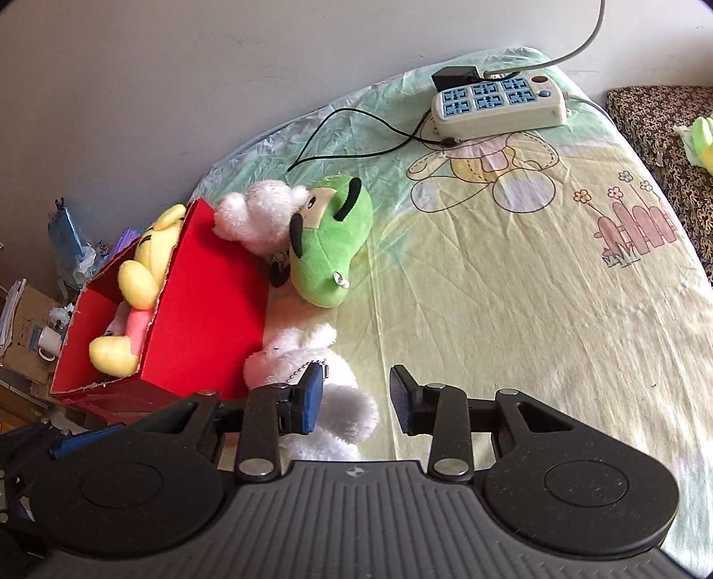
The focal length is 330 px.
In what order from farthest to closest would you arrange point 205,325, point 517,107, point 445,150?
1. point 445,150
2. point 517,107
3. point 205,325

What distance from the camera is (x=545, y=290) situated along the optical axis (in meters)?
0.233

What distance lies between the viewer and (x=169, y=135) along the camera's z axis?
642mm

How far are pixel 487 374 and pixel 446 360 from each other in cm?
3.5

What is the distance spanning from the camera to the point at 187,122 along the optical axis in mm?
620

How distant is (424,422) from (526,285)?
0.192 metres

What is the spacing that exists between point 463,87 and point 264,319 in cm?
39.3

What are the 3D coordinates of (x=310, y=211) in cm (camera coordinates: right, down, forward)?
(-4.2, -7.0, 29.7)

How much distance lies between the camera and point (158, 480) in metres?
0.047

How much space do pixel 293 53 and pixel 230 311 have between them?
1.644ft

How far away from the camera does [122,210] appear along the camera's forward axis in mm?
840

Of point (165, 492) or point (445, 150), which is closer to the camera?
point (165, 492)

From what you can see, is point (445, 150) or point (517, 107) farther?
point (445, 150)

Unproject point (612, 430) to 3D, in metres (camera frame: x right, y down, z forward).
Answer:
(0.170, 0.095, 0.158)

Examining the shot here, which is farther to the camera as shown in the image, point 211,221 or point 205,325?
point 211,221

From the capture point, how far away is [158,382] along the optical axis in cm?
20.9

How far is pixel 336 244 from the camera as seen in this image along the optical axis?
11.39 inches

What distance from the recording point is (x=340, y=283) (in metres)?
0.283

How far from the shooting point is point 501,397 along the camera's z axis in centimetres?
8.5

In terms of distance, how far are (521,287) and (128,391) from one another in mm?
336

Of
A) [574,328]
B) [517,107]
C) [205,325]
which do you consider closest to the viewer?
[574,328]

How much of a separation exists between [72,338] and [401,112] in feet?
1.981

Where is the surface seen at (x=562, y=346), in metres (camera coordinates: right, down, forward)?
(0.149, 0.042, 0.206)
